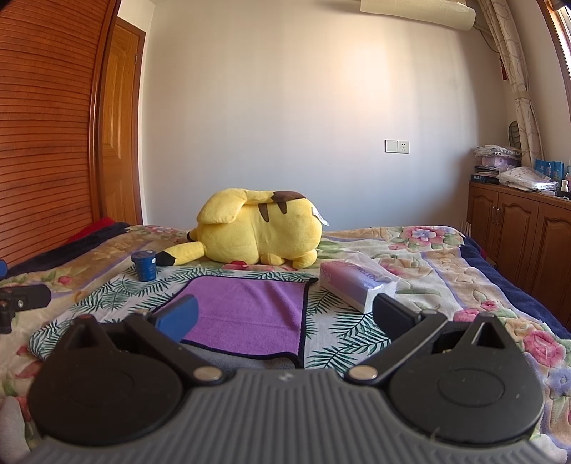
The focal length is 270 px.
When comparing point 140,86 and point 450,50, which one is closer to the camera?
point 450,50

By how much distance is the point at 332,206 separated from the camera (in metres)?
1.751

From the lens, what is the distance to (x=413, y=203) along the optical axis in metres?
1.662

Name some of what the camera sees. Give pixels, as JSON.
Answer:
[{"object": "wooden cabinet", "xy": [528, 236]}]

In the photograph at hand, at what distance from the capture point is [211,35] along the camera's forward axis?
4.997 feet

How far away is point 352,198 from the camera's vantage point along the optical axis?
1719 mm

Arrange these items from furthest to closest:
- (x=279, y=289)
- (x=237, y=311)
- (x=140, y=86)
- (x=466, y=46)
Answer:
(x=140, y=86)
(x=466, y=46)
(x=279, y=289)
(x=237, y=311)

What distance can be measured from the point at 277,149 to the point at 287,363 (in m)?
1.578

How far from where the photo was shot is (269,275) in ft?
2.137

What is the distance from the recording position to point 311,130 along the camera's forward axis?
1.643 metres

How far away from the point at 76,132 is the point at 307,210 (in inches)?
36.98

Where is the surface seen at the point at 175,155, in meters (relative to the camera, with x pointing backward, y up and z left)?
(-1.799, 0.593, 0.839)

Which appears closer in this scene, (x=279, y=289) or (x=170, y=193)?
(x=279, y=289)

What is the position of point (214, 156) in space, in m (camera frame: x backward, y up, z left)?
(-1.769, 0.550, 0.513)

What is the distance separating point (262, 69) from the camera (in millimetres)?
1567

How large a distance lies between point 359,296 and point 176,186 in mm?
1766

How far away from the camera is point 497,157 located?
122.1 cm

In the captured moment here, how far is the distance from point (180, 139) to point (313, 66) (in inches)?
42.55
